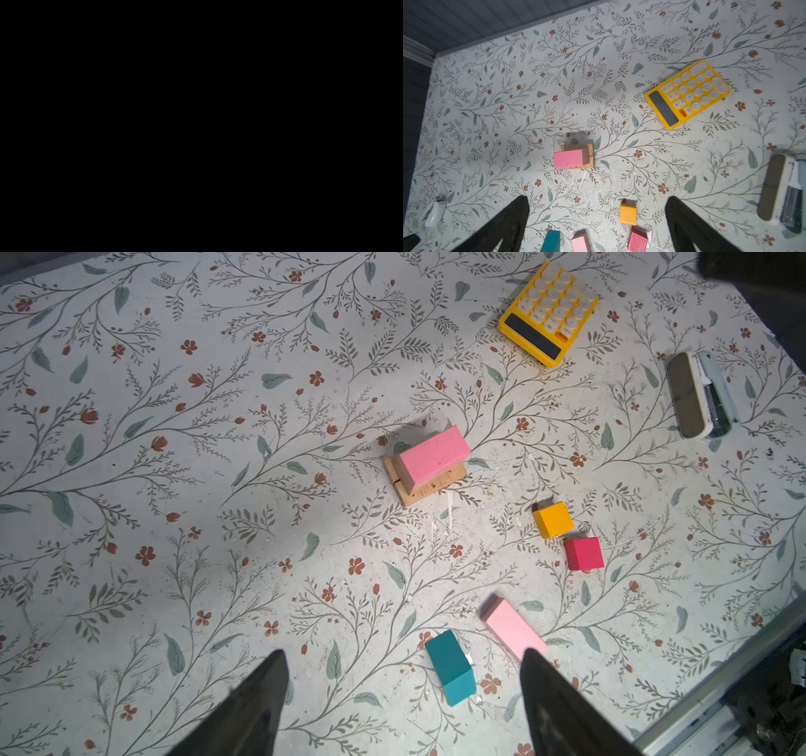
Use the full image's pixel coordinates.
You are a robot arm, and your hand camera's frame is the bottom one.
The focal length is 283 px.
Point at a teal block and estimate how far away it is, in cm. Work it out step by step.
Location: (452, 666)
Edges: (437, 673), (469, 661)
Size in pixels = sqrt((469 - 437)**2 + (673 - 661)**2) = 34 px
True size ~ 3.1 cm
Depth = focal length * true size / size in pixels = 283 * 3.1 / 34 = 25.8 cm
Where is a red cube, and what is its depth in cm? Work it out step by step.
Location: (583, 553)
Edges: (567, 556), (601, 550)
Size in pixels = sqrt((601 - 567)**2 + (556 - 550)**2) = 35 px
True size ~ 3.4 cm
Depth = focal length * true size / size in pixels = 283 * 3.4 / 35 = 27.5 cm
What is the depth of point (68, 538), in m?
0.265
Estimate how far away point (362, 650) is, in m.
0.271
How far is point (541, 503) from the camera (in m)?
0.319
